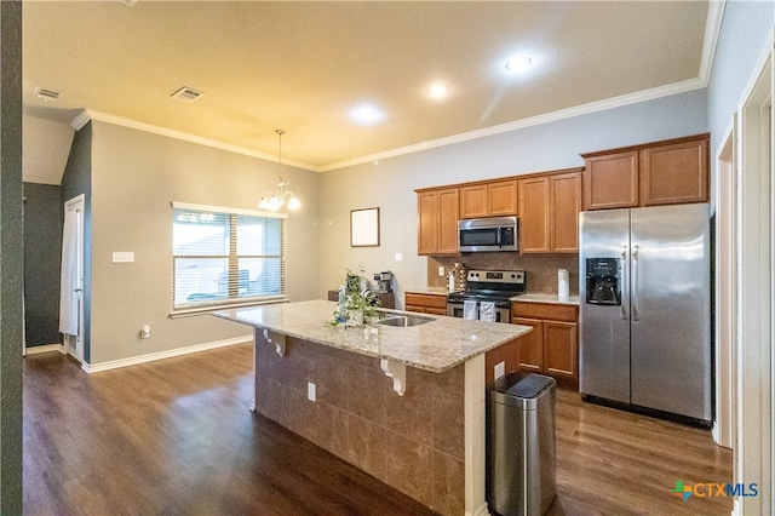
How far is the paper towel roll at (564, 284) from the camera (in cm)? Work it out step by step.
Endpoints: (563, 268), (563, 300)
Physical size: about 33.8 cm
Size in pixels = 300 - 268 = 32 px
Focal length: about 370 px
Distance from the camera = focal length * physical size / size in pixels = 370 * 33.8 / 32 = 390.8 cm
